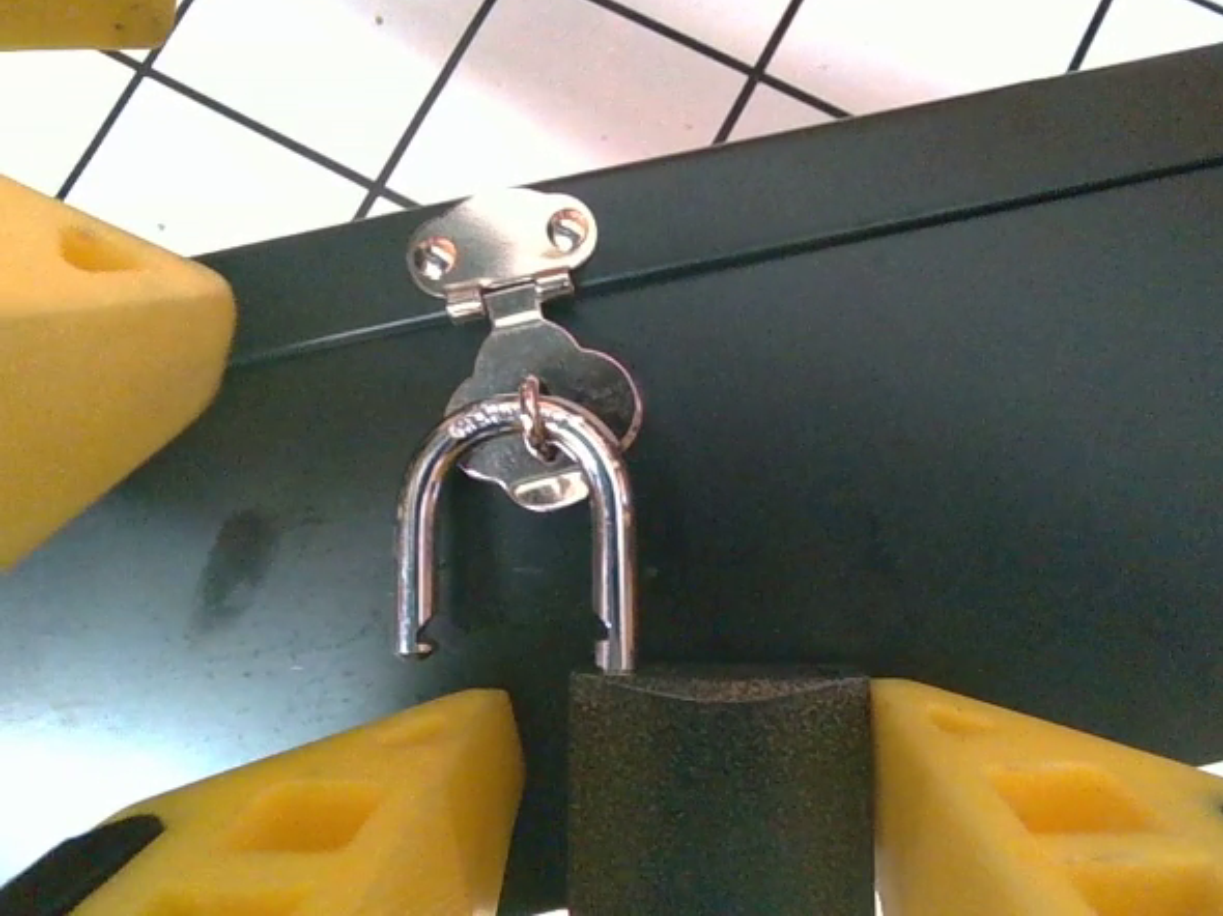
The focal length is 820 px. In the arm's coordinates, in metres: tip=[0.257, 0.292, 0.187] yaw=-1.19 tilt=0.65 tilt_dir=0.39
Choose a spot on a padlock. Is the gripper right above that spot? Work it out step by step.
Padlock: at (718, 792)
Where the gripper would land: (680, 729)
Offset right in the picture ≈ 0.004 m
Offset up in the picture ≈ -0.006 m
Picture right, in the arm's axes = (cos(yaw), sin(yaw)) = (cos(-1.19), sin(-1.19)) = (0.372, -0.928)
Picture up, in the arm's axes = (-sin(yaw), cos(yaw)) = (0.928, 0.372)
Move = offset right · picture right + offset up · picture up = 0.004 · (0.372, -0.928) + (-0.006) · (0.928, 0.372) = (-0.004, -0.006) m
New position = tip + move = (0.257, 0.292) + (-0.004, -0.006) = (0.253, 0.286) m
Distance to move = √((-0.004)² + (-0.006)²) = 0.007 m
Lined up (within 0.02 m)? 0.007 < 0.02, so yes
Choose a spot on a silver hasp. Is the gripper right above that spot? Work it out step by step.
Silver hasp: at (504, 253)
Where the gripper would land: (680, 729)
Offset right in the picture ≈ -0.025 m
Offset up in the picture ≈ 0.066 m
Picture right, in the arm's axes = (cos(yaw), sin(yaw)) = (cos(-1.19), sin(-1.19)) = (0.372, -0.928)
Picture up, in the arm's axes = (-sin(yaw), cos(yaw)) = (0.928, 0.372)
Move = offset right · picture right + offset up · picture up = -0.025 · (0.372, -0.928) + 0.066 · (0.928, 0.372) = (0.052, 0.048) m
New position = tip + move = (0.257, 0.292) + (0.052, 0.048) = (0.309, 0.340) m
Distance to move = √(0.052² + 0.048²) = 0.071 m
Lined up (within 0.02 m)? 0.071 ≥ 0.02, so no
